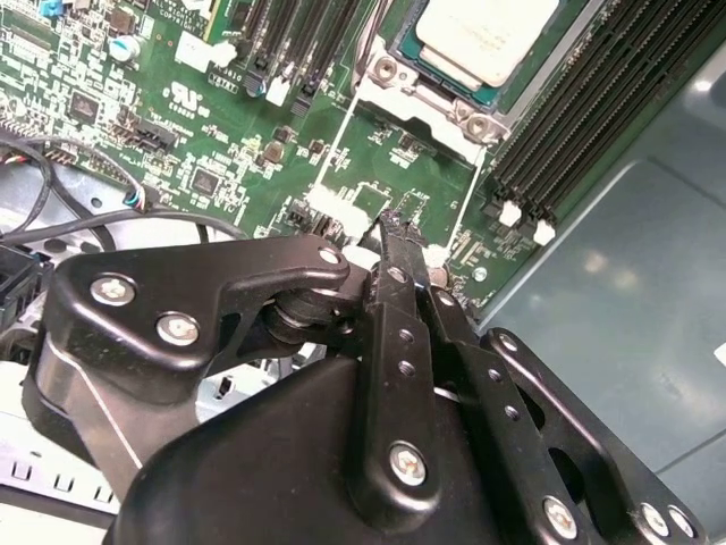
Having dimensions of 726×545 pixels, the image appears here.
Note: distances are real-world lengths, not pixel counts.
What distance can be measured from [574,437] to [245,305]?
7.7cm

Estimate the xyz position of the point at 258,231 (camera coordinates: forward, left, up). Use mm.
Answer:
(230, 52, 20)

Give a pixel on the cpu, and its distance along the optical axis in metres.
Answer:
(487, 32), 0.171 metres

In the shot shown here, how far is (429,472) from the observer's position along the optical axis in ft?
0.204

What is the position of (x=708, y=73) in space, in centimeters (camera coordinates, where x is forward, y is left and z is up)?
(18.4, -14.3, 8.1)

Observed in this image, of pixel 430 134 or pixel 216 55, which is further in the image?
pixel 430 134

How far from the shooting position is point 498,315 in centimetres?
24.5

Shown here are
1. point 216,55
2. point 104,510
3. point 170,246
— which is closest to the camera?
point 170,246

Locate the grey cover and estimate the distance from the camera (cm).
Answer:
(431, 93), 18.6 cm

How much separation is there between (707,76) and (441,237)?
0.129 meters

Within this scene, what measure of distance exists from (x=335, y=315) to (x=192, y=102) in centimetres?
13.3

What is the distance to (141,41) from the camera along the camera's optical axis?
181mm

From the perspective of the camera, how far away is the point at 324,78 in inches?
7.42

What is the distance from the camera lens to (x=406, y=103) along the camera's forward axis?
0.603ft

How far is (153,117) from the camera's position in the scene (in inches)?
7.81

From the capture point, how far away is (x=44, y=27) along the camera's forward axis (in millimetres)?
179

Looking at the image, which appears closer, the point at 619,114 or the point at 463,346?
the point at 463,346

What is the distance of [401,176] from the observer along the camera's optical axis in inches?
8.37

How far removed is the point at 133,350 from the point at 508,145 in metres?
0.185
